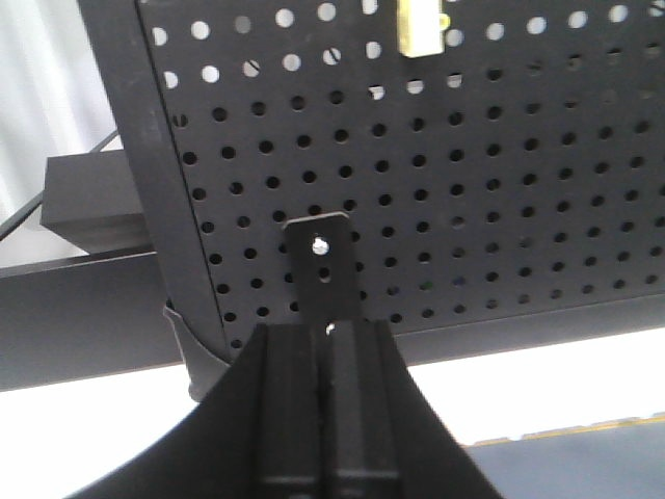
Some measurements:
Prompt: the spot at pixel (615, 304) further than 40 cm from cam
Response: no

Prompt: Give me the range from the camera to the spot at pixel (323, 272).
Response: 24.1 cm

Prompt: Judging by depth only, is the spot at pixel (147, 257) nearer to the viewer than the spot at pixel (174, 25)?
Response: no

